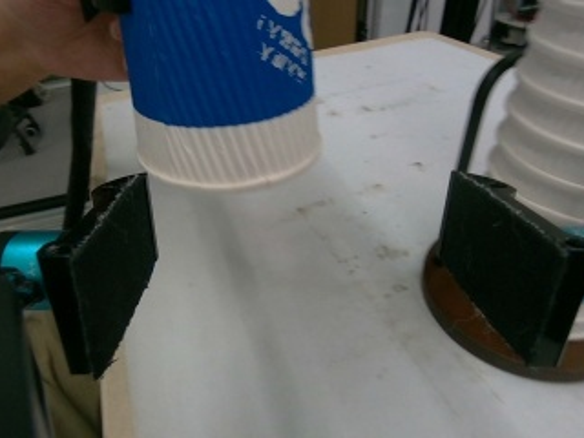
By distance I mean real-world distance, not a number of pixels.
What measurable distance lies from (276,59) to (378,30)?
6.915 feet

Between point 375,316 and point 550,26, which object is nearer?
point 550,26

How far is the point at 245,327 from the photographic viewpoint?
22.7cm

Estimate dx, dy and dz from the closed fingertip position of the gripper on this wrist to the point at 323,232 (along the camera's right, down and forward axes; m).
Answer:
(0.021, 0.003, 0.174)

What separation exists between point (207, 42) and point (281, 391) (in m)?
0.161

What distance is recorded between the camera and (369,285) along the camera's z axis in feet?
0.813

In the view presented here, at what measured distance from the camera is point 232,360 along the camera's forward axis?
21.1 cm

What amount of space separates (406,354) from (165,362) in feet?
0.420

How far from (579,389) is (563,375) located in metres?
0.011

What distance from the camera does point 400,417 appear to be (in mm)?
186

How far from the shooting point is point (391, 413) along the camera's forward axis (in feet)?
0.616

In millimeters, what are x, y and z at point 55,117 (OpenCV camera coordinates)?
(-1226, -526, 1972)

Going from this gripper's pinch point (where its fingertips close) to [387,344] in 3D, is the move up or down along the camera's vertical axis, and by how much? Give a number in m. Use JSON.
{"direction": "down", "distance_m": 0.061}

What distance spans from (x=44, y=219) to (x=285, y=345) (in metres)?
1.387

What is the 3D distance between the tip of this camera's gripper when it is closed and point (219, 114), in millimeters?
48

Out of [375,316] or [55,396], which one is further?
[55,396]

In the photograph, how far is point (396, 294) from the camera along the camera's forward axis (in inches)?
9.51

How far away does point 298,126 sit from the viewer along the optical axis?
136mm

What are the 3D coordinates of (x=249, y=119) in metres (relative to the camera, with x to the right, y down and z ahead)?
(-0.014, -0.032, 0.126)

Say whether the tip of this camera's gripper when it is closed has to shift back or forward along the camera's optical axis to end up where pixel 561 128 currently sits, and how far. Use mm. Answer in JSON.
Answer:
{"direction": "forward", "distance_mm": 38}

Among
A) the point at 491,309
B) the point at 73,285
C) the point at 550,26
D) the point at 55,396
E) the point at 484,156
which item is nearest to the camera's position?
the point at 73,285

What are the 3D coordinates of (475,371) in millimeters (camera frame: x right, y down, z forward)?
(91, 76, 203)

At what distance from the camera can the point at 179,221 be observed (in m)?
0.303

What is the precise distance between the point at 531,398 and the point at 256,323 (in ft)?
0.458

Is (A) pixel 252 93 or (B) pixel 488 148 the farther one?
(B) pixel 488 148

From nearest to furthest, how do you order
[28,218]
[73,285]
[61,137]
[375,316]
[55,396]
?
[73,285], [375,316], [55,396], [28,218], [61,137]

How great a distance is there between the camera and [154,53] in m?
0.119
